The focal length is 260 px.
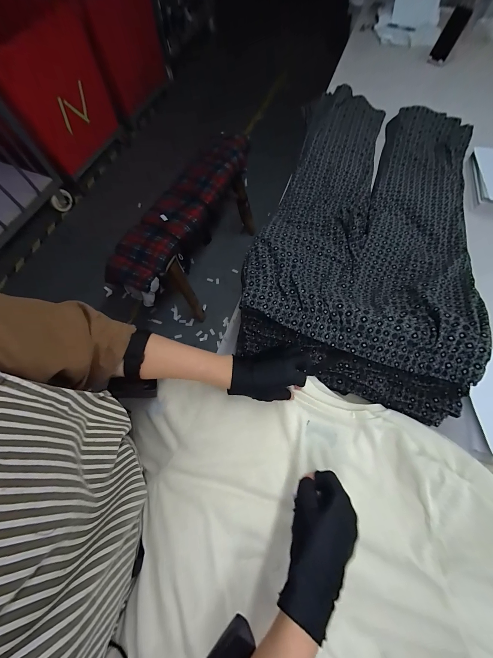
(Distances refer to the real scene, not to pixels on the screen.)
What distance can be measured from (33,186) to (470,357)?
7.971ft

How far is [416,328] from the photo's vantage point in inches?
16.73

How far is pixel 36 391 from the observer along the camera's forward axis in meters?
0.25

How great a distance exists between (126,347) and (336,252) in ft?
1.62

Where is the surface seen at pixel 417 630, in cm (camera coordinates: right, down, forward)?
(23.6, 41.1, 36.2)

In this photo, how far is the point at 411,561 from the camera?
38.0 centimetres

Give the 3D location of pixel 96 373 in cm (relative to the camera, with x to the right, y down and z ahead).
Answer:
(-20.6, 6.0, 37.6)

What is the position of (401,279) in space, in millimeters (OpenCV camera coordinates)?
(363, -119, 596)

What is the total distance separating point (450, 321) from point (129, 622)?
0.64 metres

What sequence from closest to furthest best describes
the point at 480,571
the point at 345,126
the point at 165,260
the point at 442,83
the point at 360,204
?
1. the point at 480,571
2. the point at 360,204
3. the point at 345,126
4. the point at 165,260
5. the point at 442,83

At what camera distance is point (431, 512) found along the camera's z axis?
0.39m

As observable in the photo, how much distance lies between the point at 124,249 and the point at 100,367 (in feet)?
2.92

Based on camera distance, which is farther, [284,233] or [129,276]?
[129,276]

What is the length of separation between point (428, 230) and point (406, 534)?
70.2 cm

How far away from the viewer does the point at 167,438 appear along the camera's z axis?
0.45 metres

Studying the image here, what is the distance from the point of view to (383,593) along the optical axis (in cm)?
38.6

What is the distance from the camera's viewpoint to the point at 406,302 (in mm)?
501

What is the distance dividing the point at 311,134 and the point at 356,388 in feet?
2.79

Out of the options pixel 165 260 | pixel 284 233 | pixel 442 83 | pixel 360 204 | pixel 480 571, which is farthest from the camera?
pixel 442 83

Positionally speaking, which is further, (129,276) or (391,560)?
(129,276)

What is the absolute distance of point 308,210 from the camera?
2.302 feet

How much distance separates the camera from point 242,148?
1.33 meters

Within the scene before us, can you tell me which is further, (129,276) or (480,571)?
(129,276)
